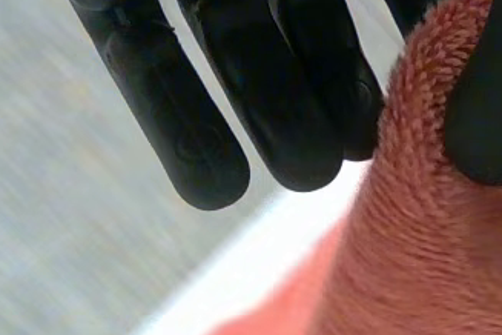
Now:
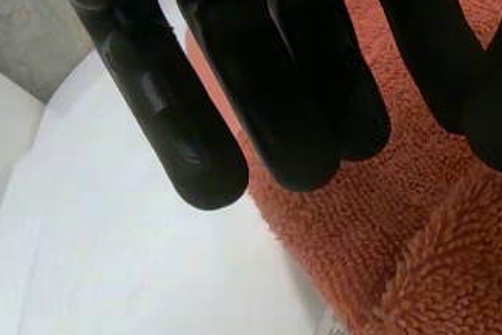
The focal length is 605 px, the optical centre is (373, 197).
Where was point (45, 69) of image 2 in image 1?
out of view
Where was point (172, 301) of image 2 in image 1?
out of view
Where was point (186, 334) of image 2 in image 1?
out of view
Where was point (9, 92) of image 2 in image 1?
out of view
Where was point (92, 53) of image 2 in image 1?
out of view
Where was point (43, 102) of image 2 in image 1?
out of view
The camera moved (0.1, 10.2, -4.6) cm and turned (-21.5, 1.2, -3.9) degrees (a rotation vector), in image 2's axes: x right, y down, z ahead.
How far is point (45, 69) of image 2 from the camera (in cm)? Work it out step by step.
Match in image 1: out of view, so can't triangulate
Depth ≈ 65.5 cm
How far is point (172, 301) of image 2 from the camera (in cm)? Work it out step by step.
Match in image 1: out of view, so can't triangulate
Depth ≈ 21.5 cm
